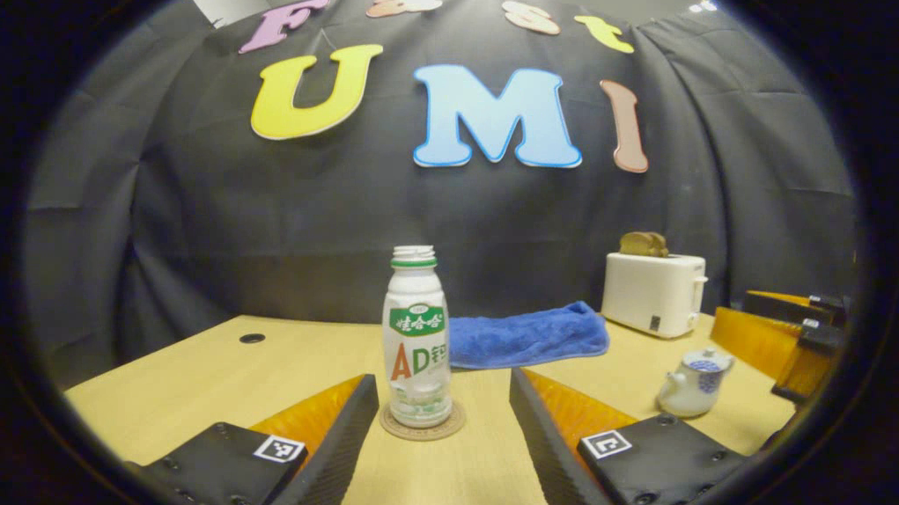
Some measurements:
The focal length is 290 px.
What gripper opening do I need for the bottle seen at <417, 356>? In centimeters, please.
About 5.8 centimeters, judging by the image.
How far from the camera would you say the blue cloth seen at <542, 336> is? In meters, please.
That's 0.450 meters.
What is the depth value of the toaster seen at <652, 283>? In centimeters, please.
Approximately 43.9 centimeters.
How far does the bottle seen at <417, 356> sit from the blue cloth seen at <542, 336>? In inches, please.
Around 11.6 inches.
